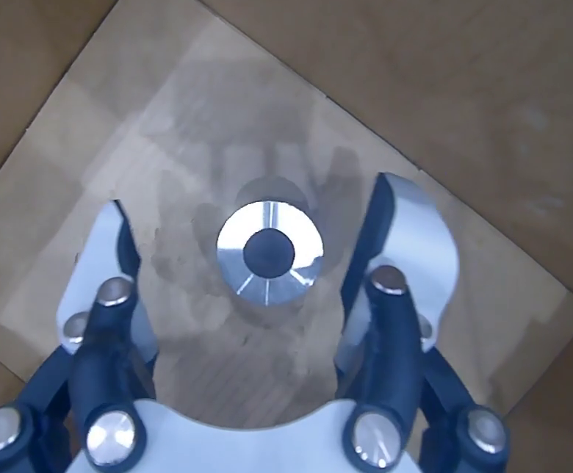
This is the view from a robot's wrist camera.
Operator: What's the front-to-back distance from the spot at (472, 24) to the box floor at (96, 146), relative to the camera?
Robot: around 10 cm
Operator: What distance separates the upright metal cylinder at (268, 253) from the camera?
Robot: around 13 cm
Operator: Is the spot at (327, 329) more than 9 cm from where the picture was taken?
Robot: yes
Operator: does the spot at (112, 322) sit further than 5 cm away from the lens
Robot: yes
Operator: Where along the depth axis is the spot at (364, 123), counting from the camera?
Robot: around 16 cm
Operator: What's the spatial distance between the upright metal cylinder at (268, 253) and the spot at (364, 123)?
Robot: around 8 cm
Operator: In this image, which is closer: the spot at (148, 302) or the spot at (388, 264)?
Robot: the spot at (388, 264)
